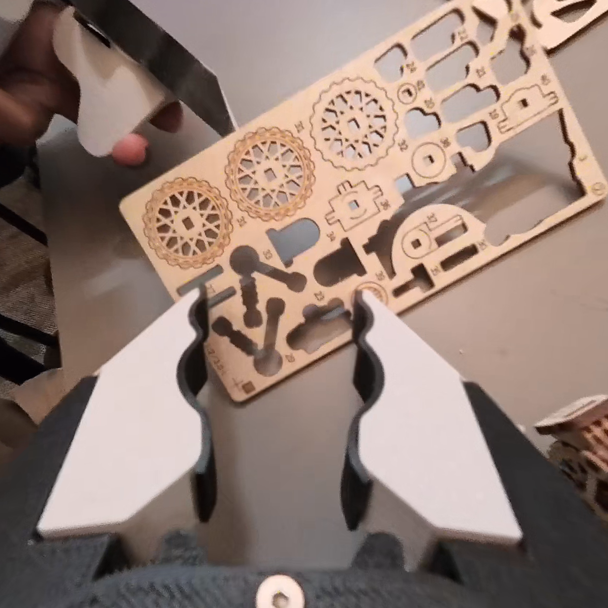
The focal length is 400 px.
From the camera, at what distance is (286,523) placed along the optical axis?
138 mm

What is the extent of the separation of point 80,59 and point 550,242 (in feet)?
0.684

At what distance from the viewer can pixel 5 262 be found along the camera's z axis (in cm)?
122.3

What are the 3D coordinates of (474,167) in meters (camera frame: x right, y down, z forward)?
(0.064, -0.051, 0.159)

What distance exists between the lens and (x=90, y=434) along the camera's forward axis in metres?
0.074

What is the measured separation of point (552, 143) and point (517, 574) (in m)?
0.177

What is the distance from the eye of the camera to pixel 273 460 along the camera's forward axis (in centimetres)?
14.8

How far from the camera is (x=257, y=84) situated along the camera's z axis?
22.9 cm

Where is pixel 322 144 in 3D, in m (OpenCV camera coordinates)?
(0.006, -0.057, 0.150)

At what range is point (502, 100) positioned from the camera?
0.157 m

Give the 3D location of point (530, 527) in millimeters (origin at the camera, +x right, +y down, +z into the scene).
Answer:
(35, 35, 62)

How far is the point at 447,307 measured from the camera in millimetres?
159

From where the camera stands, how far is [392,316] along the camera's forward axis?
0.116 meters

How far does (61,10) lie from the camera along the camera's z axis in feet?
0.587

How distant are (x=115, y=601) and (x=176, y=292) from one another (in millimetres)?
119
